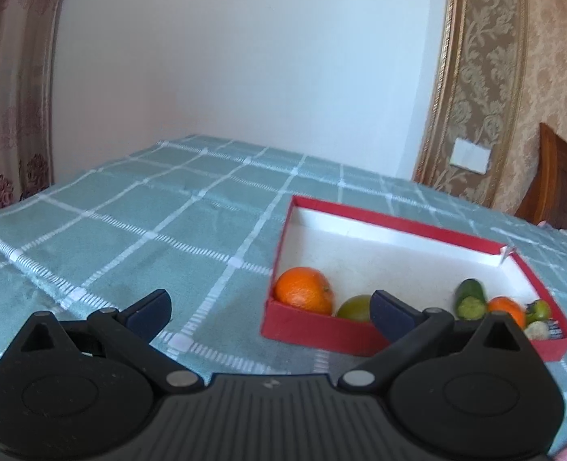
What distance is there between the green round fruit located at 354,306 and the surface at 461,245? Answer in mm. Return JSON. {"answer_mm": 238}
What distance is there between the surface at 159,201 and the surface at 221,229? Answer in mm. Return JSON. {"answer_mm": 94}
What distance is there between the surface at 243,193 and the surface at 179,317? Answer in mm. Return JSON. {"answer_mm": 246}
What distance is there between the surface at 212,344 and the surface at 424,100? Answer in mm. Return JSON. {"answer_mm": 910}
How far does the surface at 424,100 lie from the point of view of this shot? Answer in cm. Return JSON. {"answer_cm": 79.4}
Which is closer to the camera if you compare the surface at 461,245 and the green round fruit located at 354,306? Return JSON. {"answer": "green round fruit located at 354,306"}
